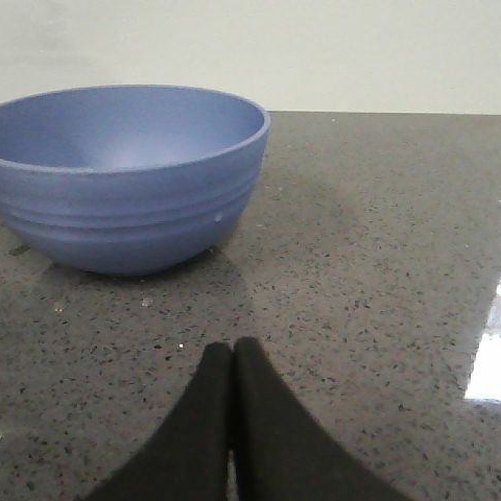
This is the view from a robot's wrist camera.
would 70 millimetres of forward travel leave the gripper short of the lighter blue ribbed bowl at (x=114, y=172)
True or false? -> true
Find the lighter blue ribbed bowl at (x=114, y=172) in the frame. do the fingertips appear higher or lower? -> lower
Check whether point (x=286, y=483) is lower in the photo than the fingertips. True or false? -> true
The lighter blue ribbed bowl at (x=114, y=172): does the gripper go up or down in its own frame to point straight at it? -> up
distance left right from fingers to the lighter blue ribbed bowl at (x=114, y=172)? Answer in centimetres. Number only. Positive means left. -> 4.5
